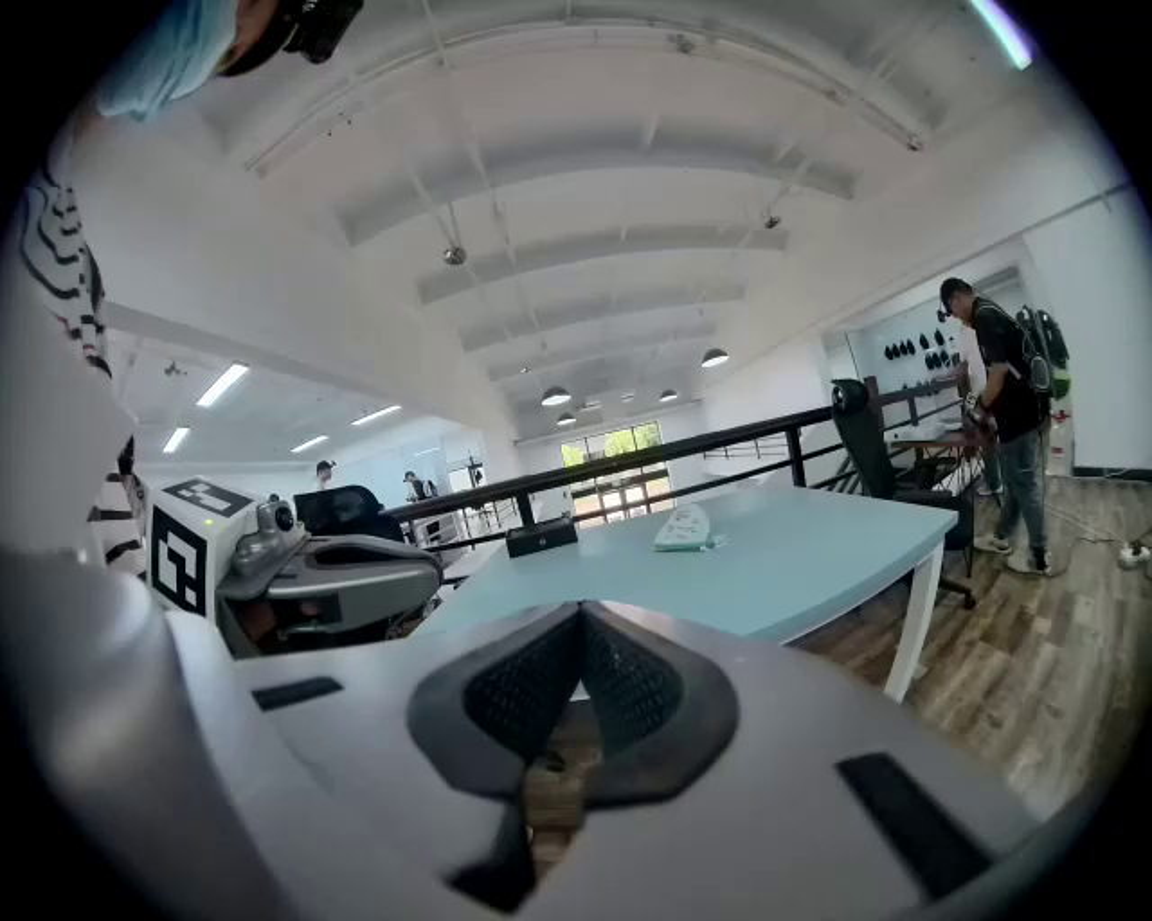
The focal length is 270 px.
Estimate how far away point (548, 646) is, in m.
0.087
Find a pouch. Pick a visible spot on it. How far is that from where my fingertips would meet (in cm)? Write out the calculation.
Where the fingertips would meet: at (564, 591), depth ≈ 10.7 cm
Pouch: at (684, 527), depth ≈ 71.8 cm
Ahead = object depth - fingertip depth = 71.8 - 10.7 = 61.1 cm
Right of the fingertips ≈ 29.5 cm
Down from the fingertips ≈ 12.5 cm
Distance = sqrt(ahead^2 + right^2 + down^2) = sqrt(61.1^2 + 29.5^2 + 12.5^2) = 69.0 cm
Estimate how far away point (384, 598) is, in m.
0.130
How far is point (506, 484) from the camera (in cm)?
121.8
